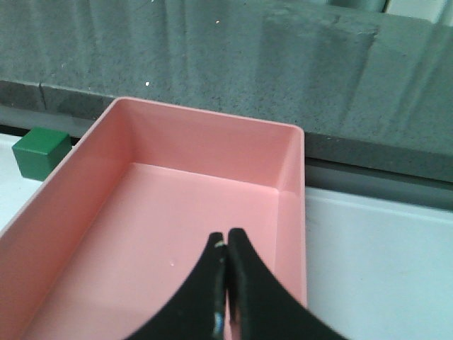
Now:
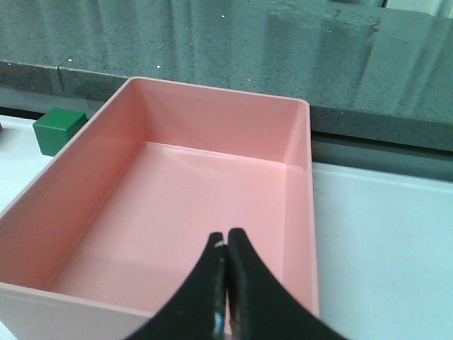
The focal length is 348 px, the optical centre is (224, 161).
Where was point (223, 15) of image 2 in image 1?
[218, 21]
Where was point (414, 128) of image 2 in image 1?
[411, 158]
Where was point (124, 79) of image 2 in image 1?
[111, 99]
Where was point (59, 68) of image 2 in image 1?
[40, 85]
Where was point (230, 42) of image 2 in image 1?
[224, 53]
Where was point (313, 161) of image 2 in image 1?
[306, 186]
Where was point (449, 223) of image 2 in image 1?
[444, 258]
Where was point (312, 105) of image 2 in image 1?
[307, 132]
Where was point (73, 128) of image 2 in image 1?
[56, 150]
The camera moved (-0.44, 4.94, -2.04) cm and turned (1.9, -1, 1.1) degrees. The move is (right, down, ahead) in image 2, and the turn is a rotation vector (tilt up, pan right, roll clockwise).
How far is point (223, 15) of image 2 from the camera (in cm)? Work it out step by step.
Same point in image 1: (218, 21)
Lens distortion: small
With the camera's turn undone = (218, 21) rotated by (-1.9, 1, -1.1) degrees = (222, 34)
Disparity in y = 34 - 15 = 19 px
Pixels from centre = 34 - 161 = -127 px
Depth = (focal length · move down - pixels from centre · move ahead) / disparity = (348 · 4.94 - (-127) · (-2.04)) / 19 = (1719.12 - 259.08) / 19 = 1460.04 / 19 = 76.8 cm
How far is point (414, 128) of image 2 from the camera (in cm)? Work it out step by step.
Same point in image 1: (411, 158)
Lens distortion: small
With the camera's turn undone = (411, 158) rotated by (-1.9, 1, -1.1) degrees = (419, 166)
Disparity in y = 166 - 128 = 38 px
Pixels from centre = 166 - 161 = 5 px
Depth = (focal length · move down - pixels from centre · move ahead) / disparity = (348 · 4.94 - 5 · (-2.04)) / 38 = (1719.12 - (-10.2)) / 38 = 1729.32 / 38 = 45.5 cm
